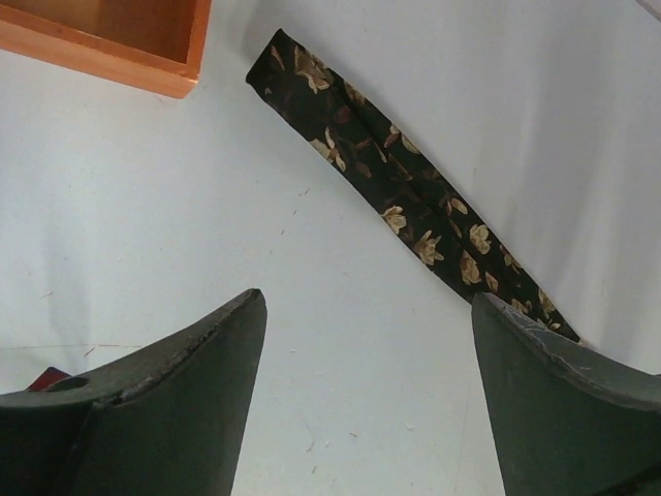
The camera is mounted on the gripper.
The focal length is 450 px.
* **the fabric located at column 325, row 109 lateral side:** left
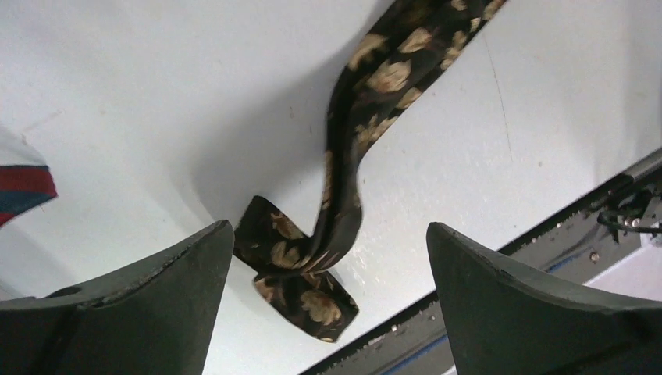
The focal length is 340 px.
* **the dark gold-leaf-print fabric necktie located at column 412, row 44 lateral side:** right
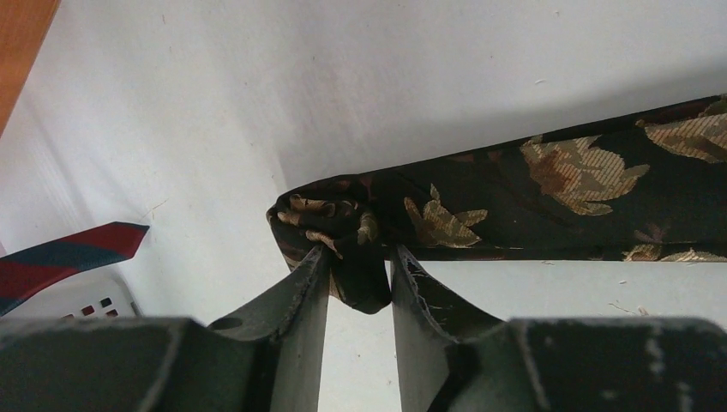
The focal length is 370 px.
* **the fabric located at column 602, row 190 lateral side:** right
